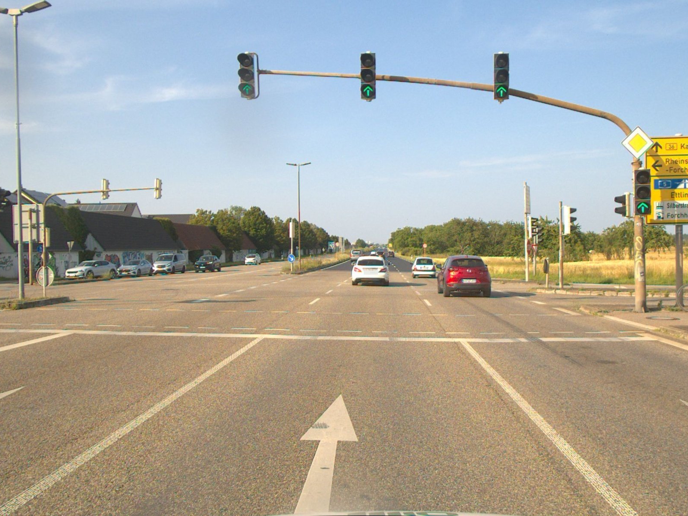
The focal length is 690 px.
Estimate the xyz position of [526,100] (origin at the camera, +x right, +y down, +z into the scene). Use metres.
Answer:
(4.79, -3.92, 18.01)

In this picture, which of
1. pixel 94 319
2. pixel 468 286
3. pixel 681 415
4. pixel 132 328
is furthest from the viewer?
pixel 468 286

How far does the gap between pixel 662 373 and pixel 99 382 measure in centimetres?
740

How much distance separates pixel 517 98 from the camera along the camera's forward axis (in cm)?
1806

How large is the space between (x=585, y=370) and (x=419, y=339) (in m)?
4.11

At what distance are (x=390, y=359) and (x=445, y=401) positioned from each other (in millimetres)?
3246

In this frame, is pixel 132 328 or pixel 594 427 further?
pixel 132 328

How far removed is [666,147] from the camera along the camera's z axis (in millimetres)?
18313

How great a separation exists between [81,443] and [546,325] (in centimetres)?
1213

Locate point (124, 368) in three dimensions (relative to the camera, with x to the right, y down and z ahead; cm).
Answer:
(-299, 144, 959)

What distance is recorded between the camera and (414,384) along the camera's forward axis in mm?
8642

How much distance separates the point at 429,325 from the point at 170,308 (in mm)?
8181

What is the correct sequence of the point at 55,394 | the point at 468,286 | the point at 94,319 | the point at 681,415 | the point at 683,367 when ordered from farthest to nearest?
1. the point at 468,286
2. the point at 94,319
3. the point at 683,367
4. the point at 55,394
5. the point at 681,415

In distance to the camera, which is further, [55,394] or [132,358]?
[132,358]

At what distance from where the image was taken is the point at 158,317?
17.3 meters

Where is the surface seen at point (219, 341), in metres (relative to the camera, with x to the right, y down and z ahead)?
(-2.26, 1.44, 12.73)

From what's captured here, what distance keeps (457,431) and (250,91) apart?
14.3 meters

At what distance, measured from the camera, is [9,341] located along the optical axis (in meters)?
12.2

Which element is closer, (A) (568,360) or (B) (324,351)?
(A) (568,360)

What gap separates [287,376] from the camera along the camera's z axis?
9142 millimetres

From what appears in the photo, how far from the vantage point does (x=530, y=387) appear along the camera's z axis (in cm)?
847

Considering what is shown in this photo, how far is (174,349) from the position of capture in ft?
37.9

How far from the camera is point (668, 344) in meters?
12.4
